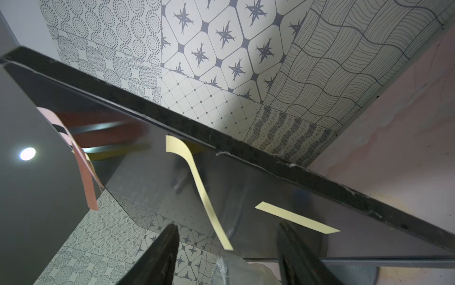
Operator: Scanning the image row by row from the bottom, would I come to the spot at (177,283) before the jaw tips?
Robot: Yes.
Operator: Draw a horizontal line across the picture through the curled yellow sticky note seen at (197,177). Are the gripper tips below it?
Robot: Yes.
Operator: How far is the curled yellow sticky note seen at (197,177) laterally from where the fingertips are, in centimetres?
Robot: 2.5 centimetres left.
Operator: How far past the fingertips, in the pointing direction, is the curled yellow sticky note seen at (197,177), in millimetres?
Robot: 44 millimetres.
